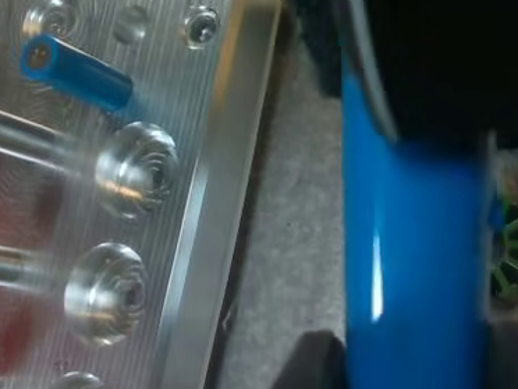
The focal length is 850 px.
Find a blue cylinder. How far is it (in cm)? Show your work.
Location: (49, 60)
Opposite edges: (22, 49), (130, 94)
Apparent size = √((130 − 22)² + (94 − 49)²) = 117 px
True size ≈ 4.6 cm
Distance from the camera = focal length × true size ÷ apparent size = 850 × 4.6 ÷ 117 = 33.4 cm
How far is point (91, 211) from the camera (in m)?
0.349
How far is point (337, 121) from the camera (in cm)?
38.1
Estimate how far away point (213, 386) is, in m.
0.367
